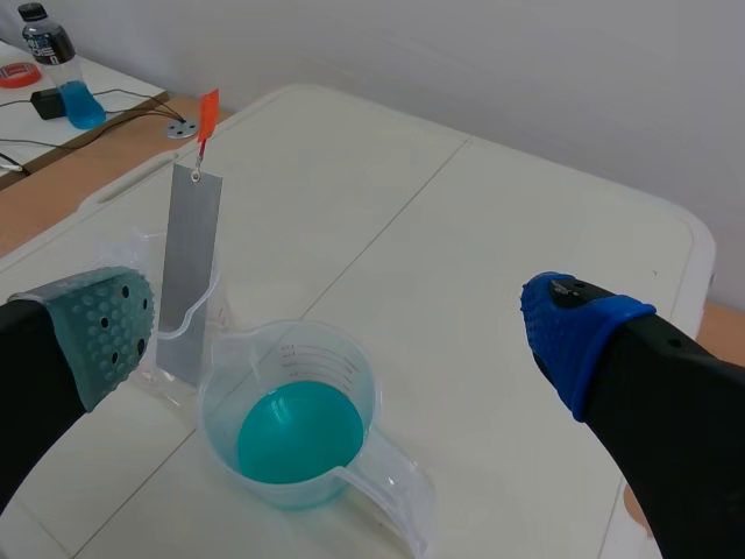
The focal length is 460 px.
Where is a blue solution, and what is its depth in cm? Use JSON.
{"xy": [299, 431], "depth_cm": 29.4}
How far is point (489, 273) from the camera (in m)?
0.417
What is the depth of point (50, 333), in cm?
8.0
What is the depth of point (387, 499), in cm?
28.3
